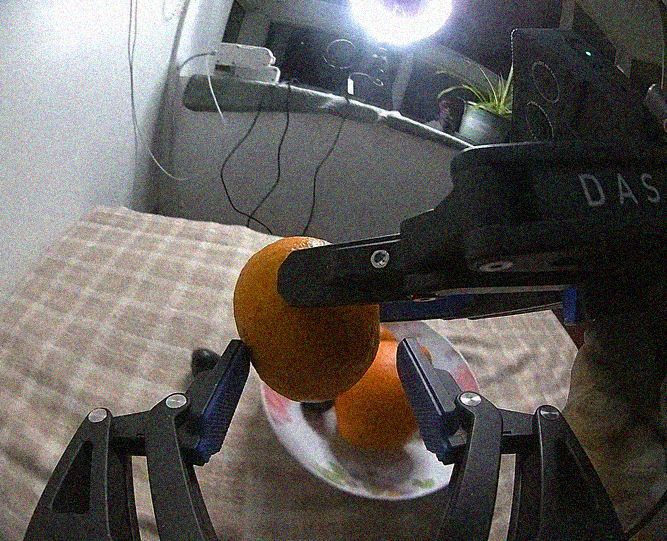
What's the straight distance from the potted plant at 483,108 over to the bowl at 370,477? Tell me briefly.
Best guess: 77.5 centimeters.
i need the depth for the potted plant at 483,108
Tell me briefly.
The potted plant at 483,108 sits about 57.1 centimeters away.
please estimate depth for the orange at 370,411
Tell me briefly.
It's 15.0 centimeters away.
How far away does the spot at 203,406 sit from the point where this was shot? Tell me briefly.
Estimated at 7.0 centimeters.
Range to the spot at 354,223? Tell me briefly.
68.1 centimeters from the camera.
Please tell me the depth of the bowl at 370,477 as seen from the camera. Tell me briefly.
It's 14.0 centimeters away.
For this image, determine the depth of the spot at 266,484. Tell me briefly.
The camera is 13.9 centimeters from the spot at 266,484.
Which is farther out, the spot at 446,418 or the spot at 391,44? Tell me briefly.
The spot at 391,44 is the more distant one.
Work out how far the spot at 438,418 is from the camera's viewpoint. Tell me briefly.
Close to 7.2 centimeters.
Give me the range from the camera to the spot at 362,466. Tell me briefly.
Somewhere near 15.0 centimeters.
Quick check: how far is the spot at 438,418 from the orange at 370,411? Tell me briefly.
It's about 8.7 centimeters.
